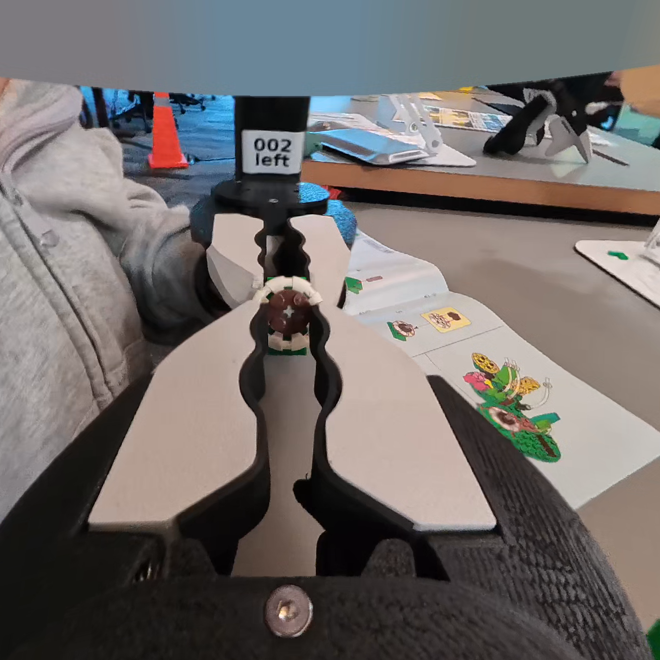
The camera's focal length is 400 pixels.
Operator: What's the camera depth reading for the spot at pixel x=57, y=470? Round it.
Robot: 7 centimetres
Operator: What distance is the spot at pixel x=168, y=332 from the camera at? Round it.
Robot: 29 centimetres
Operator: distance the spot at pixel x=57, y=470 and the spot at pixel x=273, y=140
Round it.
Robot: 23 centimetres
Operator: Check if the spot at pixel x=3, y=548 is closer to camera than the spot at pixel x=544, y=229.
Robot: Yes
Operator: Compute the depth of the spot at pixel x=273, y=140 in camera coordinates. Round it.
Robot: 25 centimetres
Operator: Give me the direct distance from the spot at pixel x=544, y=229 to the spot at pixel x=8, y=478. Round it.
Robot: 62 centimetres
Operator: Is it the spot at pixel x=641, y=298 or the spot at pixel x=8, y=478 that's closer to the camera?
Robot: The spot at pixel x=8, y=478
